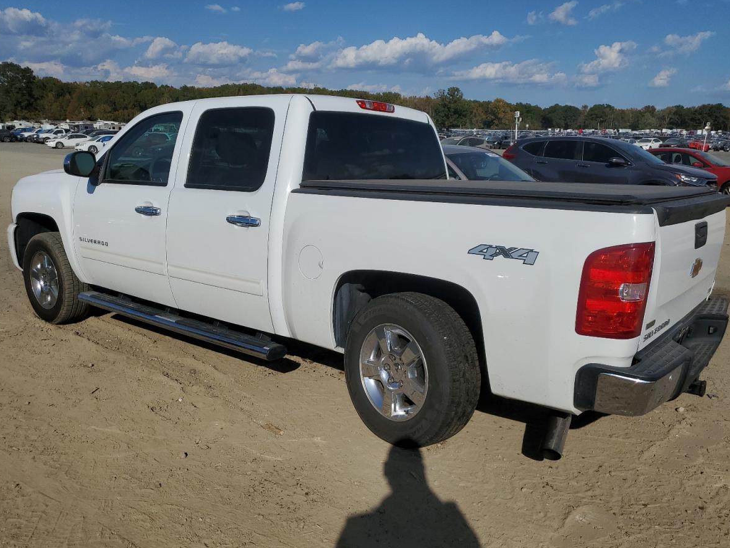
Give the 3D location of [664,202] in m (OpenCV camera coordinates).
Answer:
(1.47, -0.35, 3.24)

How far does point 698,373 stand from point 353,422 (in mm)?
2036

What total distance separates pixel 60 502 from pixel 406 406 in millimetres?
1886

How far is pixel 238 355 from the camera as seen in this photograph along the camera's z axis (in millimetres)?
5387

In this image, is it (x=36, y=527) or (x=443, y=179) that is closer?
(x=36, y=527)

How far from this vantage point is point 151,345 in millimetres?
5644

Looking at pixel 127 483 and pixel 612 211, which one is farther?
pixel 127 483

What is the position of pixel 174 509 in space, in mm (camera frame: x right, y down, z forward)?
(-935, 1155, 3203)

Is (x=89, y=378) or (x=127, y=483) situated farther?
(x=89, y=378)

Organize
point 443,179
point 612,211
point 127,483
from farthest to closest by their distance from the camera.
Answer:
point 443,179 → point 127,483 → point 612,211

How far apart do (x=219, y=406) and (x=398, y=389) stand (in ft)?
4.39

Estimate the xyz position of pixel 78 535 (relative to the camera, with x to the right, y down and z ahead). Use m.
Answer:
(-1.31, 1.20, 2.98)

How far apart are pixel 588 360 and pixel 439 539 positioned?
1.07 m

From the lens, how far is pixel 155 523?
3081 mm

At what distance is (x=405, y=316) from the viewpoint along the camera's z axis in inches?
141

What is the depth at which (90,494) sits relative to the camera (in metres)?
3.31

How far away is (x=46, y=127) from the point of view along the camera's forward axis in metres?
73.1

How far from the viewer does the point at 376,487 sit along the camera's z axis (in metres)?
3.43

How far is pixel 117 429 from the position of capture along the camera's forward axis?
4.03 meters

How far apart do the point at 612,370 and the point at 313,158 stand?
2.29 m

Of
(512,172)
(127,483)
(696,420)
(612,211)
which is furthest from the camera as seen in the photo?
(512,172)

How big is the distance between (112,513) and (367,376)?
154 cm

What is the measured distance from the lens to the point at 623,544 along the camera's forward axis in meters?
2.99
